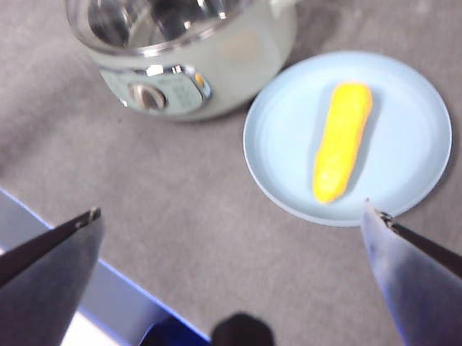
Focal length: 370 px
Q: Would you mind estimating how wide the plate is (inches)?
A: 7.8 inches
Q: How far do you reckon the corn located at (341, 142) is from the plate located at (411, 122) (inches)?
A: 3.2 inches
